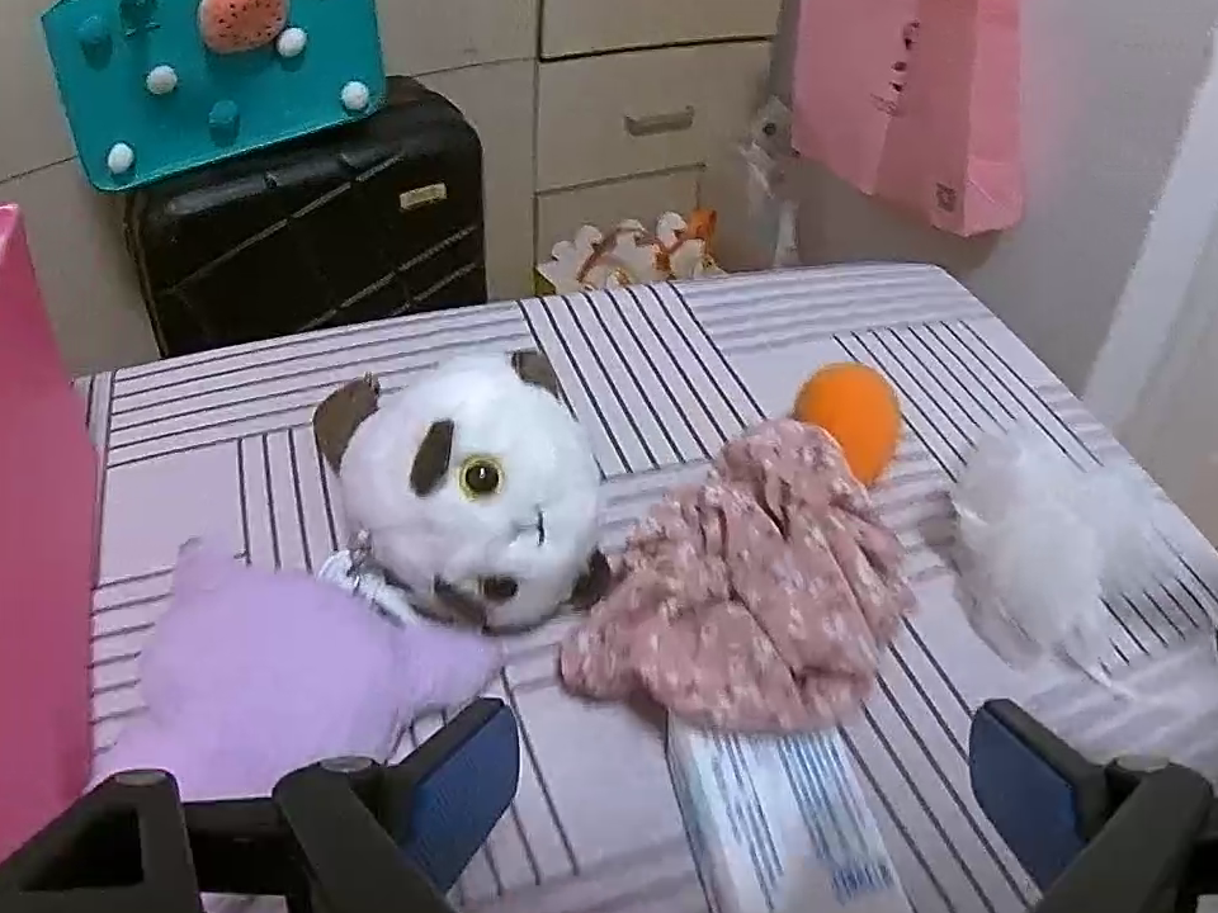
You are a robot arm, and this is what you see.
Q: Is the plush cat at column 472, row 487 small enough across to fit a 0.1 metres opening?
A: yes
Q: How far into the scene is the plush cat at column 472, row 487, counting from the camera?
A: about 23.2 centimetres
